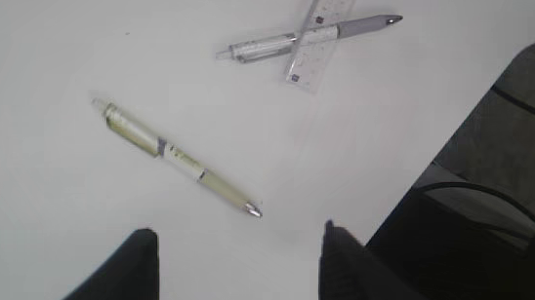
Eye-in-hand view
In a straight line, how far is the pen near 119,120 from the fingertips? Tell me briefly. Answer: I'd put it at 0.243 meters.
